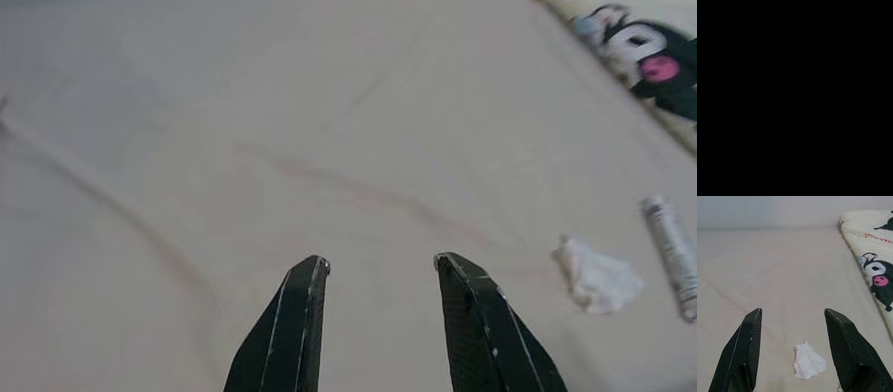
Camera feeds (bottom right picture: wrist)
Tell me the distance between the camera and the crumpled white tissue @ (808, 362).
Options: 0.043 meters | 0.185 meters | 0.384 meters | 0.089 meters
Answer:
0.384 meters
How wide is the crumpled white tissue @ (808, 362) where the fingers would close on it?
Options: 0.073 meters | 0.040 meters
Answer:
0.073 meters
